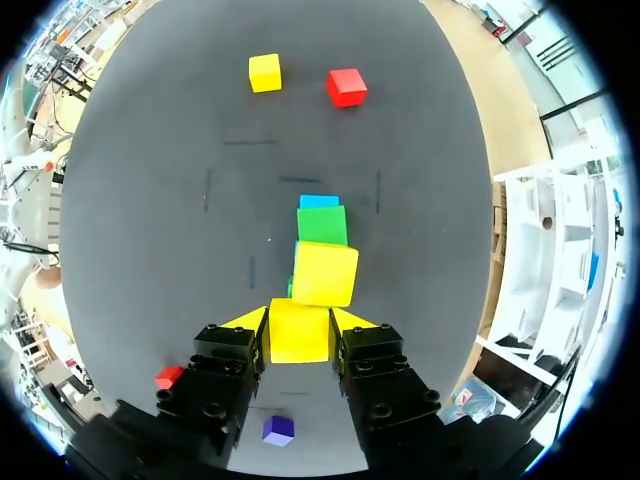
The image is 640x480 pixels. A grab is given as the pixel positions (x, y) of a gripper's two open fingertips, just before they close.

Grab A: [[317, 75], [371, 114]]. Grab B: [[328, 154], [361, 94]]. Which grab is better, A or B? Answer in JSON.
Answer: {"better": "A", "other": "finger_hits_object"}

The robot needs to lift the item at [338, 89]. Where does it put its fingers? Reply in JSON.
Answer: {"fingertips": [[309, 98], [375, 89]]}

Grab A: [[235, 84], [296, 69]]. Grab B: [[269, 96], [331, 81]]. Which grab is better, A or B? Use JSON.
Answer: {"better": "A", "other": "slips"}

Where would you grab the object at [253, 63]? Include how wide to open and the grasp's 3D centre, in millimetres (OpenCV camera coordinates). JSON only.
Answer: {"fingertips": [[242, 81], [290, 75]], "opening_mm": 52, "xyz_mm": [-43, -166, 178]}

